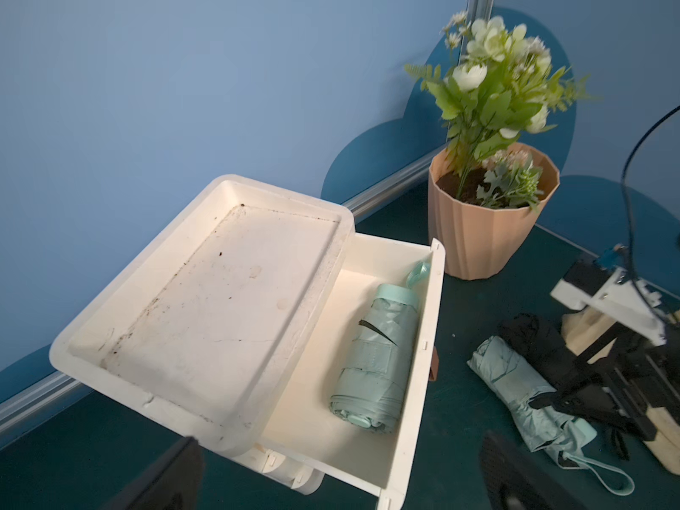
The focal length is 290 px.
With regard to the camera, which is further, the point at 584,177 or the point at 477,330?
the point at 584,177

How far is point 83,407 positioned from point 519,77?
841 mm

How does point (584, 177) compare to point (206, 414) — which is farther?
point (584, 177)

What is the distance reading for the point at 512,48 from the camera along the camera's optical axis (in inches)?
15.82

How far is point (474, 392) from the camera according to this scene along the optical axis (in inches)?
16.73

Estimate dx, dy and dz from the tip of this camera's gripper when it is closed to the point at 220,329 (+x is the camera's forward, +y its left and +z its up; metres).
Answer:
(0.176, 0.114, -0.011)

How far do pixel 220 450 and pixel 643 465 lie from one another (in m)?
0.516

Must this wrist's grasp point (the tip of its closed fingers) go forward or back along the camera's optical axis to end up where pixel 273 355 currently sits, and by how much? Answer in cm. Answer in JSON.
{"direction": "forward", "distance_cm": 14.2}

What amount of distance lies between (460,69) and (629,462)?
54.7cm

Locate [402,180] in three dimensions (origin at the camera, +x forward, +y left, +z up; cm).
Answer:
(69.4, -15.0, 16.4)

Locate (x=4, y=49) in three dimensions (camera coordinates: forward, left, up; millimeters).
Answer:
(293, 329, 189)

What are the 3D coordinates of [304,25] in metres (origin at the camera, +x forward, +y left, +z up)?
(0.449, 0.053, 0.323)

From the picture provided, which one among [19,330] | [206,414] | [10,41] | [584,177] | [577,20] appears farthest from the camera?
[584,177]

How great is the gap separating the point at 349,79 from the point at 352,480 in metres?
0.567

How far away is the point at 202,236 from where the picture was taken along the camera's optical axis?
352 millimetres

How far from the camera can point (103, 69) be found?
34.2cm

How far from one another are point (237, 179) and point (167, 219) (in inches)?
6.77

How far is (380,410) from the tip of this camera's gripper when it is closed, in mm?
182

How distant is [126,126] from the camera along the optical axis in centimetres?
38.2

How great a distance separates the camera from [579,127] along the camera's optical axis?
21.91 inches

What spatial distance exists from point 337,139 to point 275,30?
0.202m

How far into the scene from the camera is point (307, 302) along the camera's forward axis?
10.61 inches

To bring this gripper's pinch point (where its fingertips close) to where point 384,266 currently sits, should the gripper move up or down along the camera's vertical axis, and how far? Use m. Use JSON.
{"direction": "up", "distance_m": 0.040}

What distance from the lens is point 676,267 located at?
52.0 centimetres

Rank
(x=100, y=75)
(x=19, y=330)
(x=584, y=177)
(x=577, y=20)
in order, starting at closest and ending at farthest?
(x=100, y=75) < (x=19, y=330) < (x=577, y=20) < (x=584, y=177)

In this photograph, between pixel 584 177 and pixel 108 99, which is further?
pixel 584 177

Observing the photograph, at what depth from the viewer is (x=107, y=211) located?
417 millimetres
